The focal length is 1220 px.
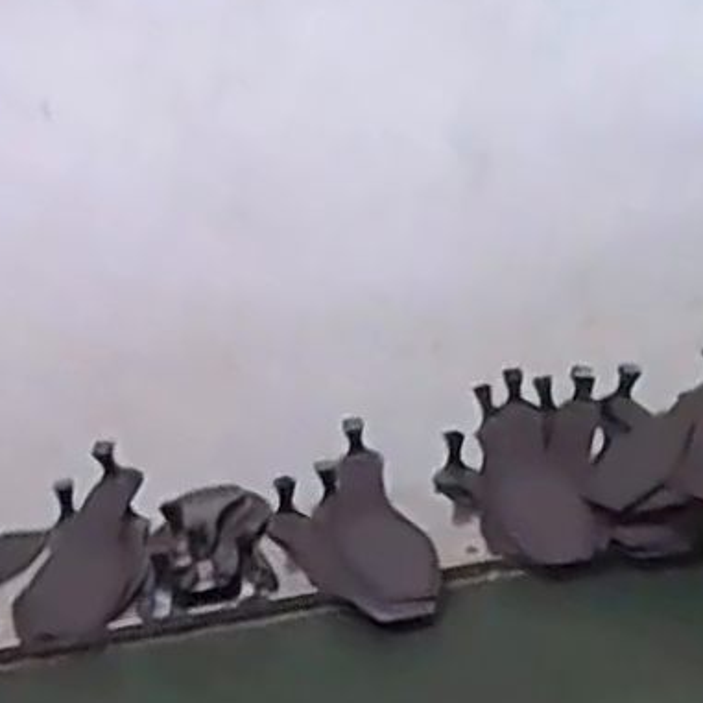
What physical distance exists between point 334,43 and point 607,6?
0.44m

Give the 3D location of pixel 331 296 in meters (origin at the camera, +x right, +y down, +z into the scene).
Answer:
(-0.032, -0.091, 2.008)

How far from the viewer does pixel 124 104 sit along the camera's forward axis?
1.85 meters

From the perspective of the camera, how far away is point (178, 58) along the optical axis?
184.4 cm

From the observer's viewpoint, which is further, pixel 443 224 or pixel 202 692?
pixel 443 224

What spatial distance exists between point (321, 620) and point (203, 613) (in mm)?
106

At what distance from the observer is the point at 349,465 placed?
1.17m

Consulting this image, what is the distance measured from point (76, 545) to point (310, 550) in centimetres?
21.8

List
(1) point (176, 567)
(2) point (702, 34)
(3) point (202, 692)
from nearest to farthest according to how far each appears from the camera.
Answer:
(3) point (202, 692) < (1) point (176, 567) < (2) point (702, 34)

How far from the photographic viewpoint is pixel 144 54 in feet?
6.01

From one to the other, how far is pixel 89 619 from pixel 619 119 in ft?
4.15

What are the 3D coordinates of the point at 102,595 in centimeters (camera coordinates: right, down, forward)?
(-21.6, 21.2, 108.3)

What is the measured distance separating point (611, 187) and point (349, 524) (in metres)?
1.05

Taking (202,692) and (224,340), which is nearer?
(202,692)

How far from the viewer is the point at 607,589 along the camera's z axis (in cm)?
102.5

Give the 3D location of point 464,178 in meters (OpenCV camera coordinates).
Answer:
(0.182, -0.281, 1.969)

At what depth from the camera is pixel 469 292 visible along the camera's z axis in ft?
6.61

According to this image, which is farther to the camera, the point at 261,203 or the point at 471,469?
the point at 261,203

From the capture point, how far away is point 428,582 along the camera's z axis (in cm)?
102.0

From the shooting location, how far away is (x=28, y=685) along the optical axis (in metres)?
1.00

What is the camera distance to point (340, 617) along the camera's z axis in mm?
1010

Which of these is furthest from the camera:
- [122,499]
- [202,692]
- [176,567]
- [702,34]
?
[702,34]

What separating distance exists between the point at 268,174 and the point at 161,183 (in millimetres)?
166
